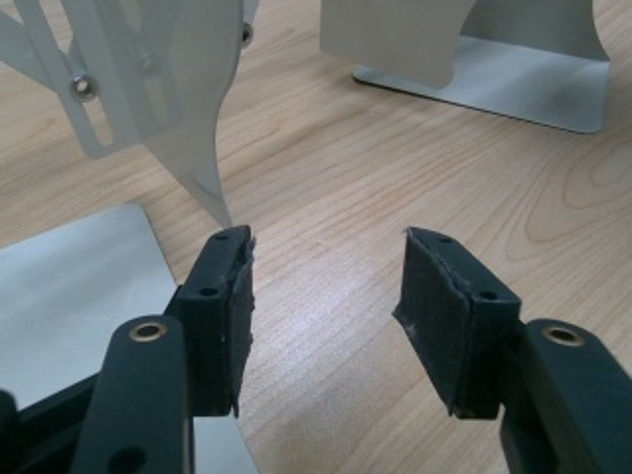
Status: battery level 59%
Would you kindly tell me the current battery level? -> The battery level is 59%.
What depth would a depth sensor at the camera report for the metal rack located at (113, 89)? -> About 15.8 cm
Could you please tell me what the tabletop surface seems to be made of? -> Wood or wood-effect laminate
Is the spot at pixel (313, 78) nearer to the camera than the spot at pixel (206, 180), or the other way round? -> The spot at pixel (206, 180)
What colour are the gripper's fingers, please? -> The gripper's fingers are black.
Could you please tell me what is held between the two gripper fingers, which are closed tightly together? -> The gripper fingers are actually open with a gap between them, and they aren't holding anything.
